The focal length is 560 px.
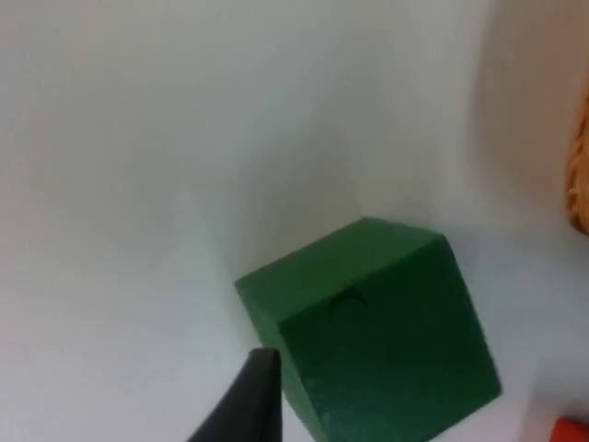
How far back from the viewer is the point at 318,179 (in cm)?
18.6

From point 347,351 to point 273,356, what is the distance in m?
0.034

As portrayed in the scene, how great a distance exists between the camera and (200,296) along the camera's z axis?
0.176 m

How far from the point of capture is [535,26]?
0.208m

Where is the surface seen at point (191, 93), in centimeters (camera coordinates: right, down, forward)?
(-3.2, -4.2, 17.0)

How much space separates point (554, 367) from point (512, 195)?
7.1cm

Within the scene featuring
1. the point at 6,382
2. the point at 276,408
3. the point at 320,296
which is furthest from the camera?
the point at 6,382

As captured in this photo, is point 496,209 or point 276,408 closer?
point 276,408

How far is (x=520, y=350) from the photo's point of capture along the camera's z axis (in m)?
0.217

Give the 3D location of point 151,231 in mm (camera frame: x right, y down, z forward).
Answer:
(-44, 0, 170)

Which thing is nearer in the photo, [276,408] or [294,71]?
[276,408]

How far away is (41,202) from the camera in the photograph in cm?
16.0

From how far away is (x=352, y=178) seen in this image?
0.190 m

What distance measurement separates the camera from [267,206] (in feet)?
0.593

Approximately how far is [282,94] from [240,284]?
62 mm

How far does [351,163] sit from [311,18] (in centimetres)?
4.7

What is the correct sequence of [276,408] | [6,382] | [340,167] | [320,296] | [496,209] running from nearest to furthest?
[276,408] < [320,296] < [6,382] < [340,167] < [496,209]

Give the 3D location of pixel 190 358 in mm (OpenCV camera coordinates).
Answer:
(-34, 40, 177)

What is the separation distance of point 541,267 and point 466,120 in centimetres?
6.5

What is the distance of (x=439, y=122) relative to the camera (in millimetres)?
198

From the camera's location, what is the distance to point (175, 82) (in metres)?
0.169

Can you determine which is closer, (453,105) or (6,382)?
(6,382)

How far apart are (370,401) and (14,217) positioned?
0.109 m
